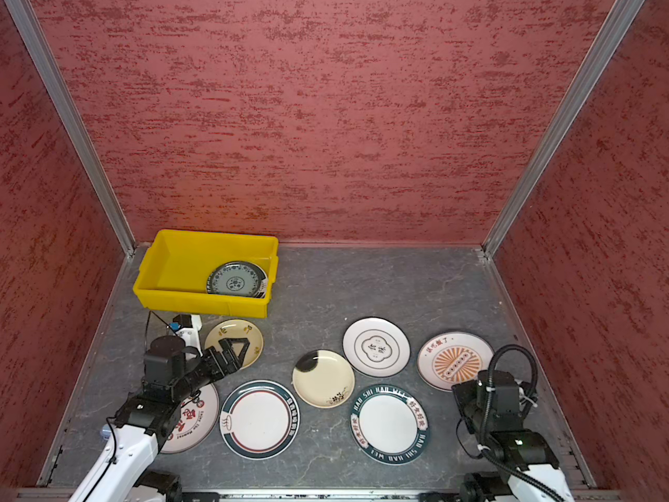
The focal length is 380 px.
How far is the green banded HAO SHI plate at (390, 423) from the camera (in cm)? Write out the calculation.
Edge pixels: (350, 423), (430, 423)
Real size: about 18.1 cm
Apparent size = 430 - 350 = 80 px
Depth = focal length * real size / apparent size = 380 * 18.1 / 80 = 86.0 cm
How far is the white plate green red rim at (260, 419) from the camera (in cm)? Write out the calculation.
Edge pixels: (219, 419), (300, 419)
Real size: about 18.6 cm
Apparent size = 300 - 219 = 81 px
Depth = focal length * real size / apparent size = 380 * 18.6 / 81 = 87.3 cm
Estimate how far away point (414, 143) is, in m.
0.997
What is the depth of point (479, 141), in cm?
100.4
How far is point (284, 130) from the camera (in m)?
0.965
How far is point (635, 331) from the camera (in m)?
0.748
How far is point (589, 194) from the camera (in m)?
0.875
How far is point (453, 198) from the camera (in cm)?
114.7
